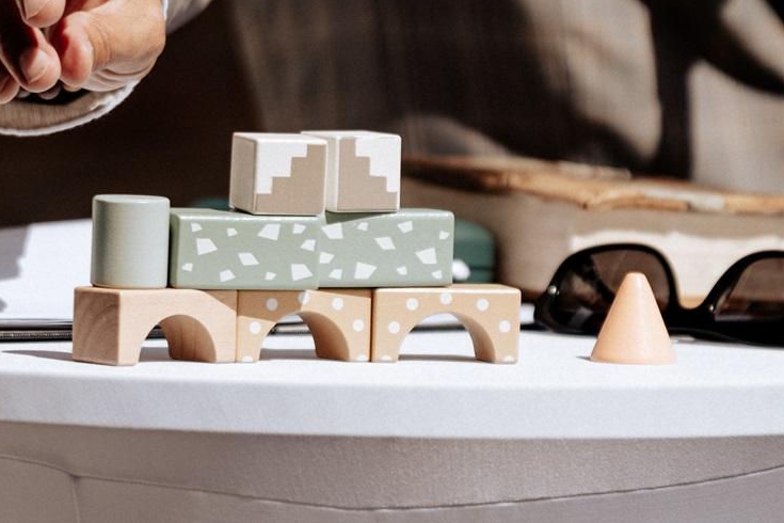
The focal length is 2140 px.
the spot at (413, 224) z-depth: 82.2 cm
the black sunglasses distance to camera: 93.0 cm
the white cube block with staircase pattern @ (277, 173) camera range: 80.4 cm
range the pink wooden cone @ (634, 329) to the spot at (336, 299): 12.1 cm
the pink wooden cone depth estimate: 84.3 cm
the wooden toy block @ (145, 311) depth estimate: 77.9 cm
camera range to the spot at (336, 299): 81.4 cm
